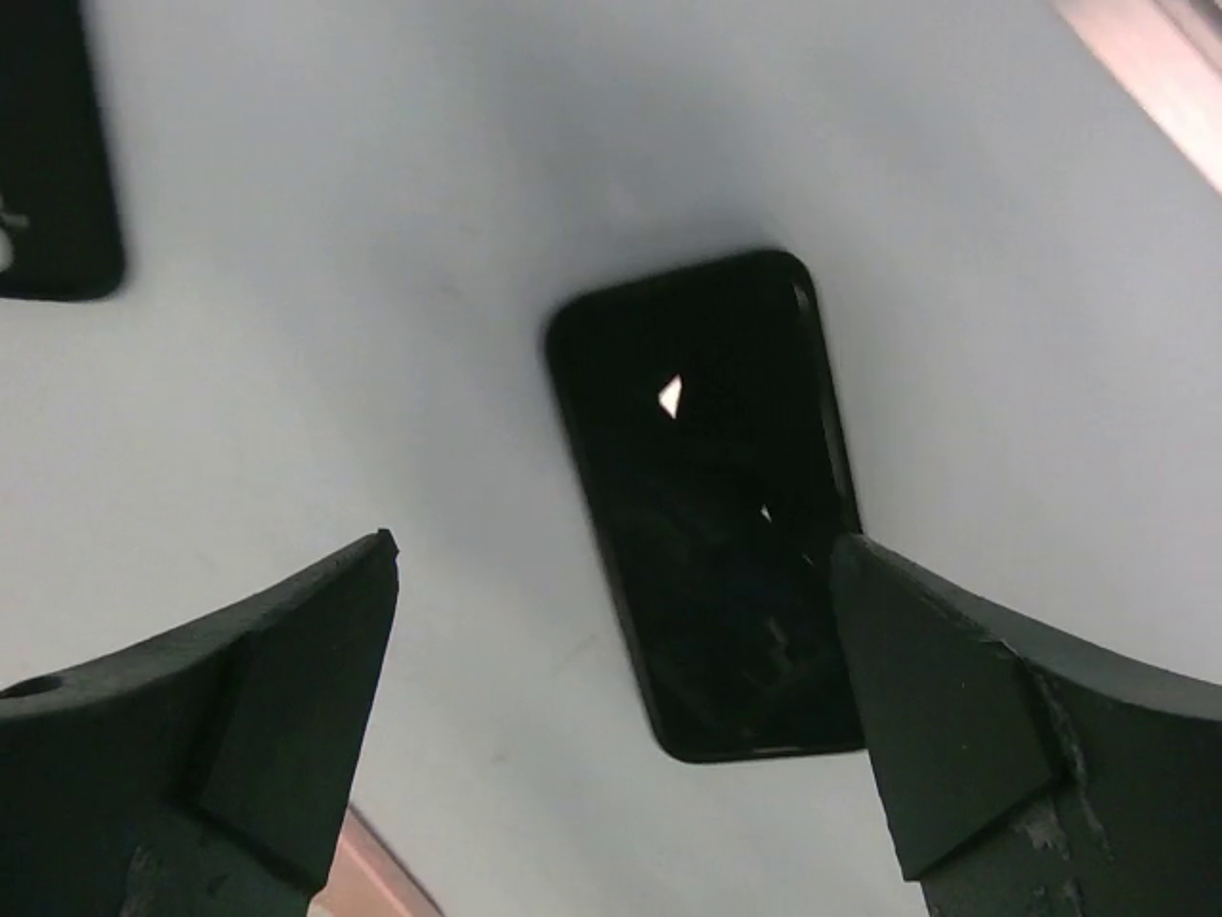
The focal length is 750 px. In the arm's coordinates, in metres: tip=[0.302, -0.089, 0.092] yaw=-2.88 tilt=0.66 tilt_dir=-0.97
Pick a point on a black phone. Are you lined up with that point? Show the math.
Black phone: at (707, 495)
Going straight down, the gripper lands at: (677, 461)
Error right in the image ≈ 0.009 m
Error up in the image ≈ -0.011 m
Image right, in the arm's axes = (cos(yaw), sin(yaw)) = (cos(-2.88), sin(-2.88)) = (-0.966, -0.259)
Image up, in the arm's axes = (-sin(yaw), cos(yaw)) = (0.259, -0.966)
Move = error right × image right + error up × image up = 0.009 × (-0.966, -0.259) + (-0.011) × (0.259, -0.966) = (-0.012, 0.008) m
New position = tip + move = (0.302, -0.089) + (-0.012, 0.008) = (0.290, -0.081) m
Distance to move = √((-0.012)² + 0.008²) = 0.014 m
Lined up (within 0.02 m)? 0.014 < 0.02, so yes
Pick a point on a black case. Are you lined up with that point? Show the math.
Black case: at (48, 151)
Going straight down, the gripper lands at: (677, 461)
Error right in the image ≈ -0.195 m
Error up in the image ≈ 0.090 m
Image right, in the arm's axes = (cos(yaw), sin(yaw)) = (cos(-2.88), sin(-2.88)) = (-0.966, -0.259)
Image up, in the arm's axes = (-sin(yaw), cos(yaw)) = (0.259, -0.966)
Move = error right × image right + error up × image up = -0.195 × (-0.966, -0.259) + 0.090 × (0.259, -0.966) = (0.212, -0.036) m
New position = tip + move = (0.302, -0.089) + (0.212, -0.036) = (0.514, -0.125) m
Distance to move = √(0.212² + (-0.036)²) = 0.215 m
Lined up (within 0.02 m)? 0.215 ≥ 0.02, so no
